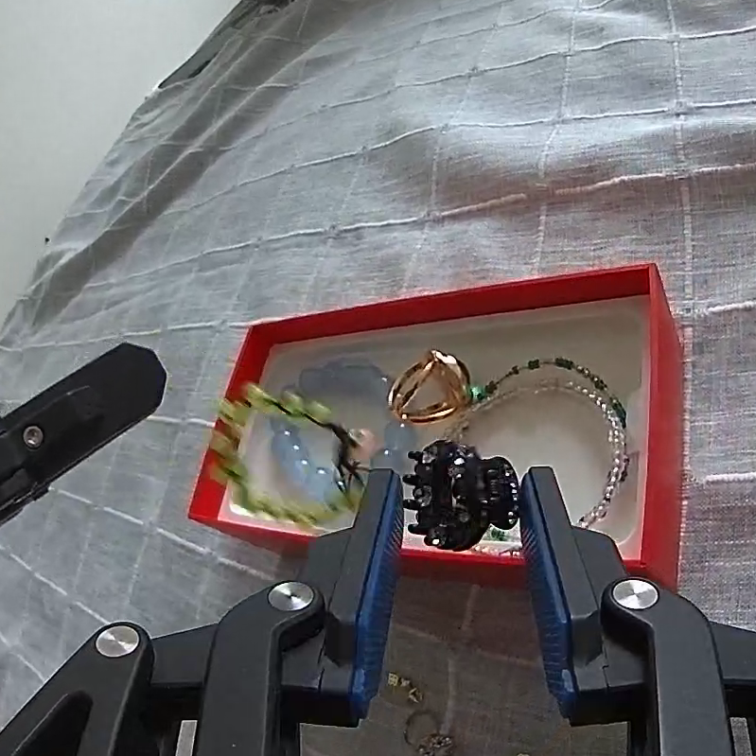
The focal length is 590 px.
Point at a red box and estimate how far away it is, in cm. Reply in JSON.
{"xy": [651, 553], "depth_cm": 13.6}
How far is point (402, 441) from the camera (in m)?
0.200
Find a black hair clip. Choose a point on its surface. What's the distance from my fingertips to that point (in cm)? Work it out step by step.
Where the fingertips would meet: pixel (467, 498), depth ~ 12.9 cm
Black hair clip: pixel (462, 493), depth ~ 12.4 cm
Forward = object depth - fingertip depth = 12.4 - 12.9 = -0.5 cm
Right of the fingertips ~ -0.1 cm
Down from the fingertips ~ -0.3 cm
Distance = sqrt(forward**2 + right**2 + down**2) = sqrt((-0.5)**2 + (-0.1)**2 + (-0.3)**2) = 0.6 cm
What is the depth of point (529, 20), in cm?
40.1
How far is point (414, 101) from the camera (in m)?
0.393
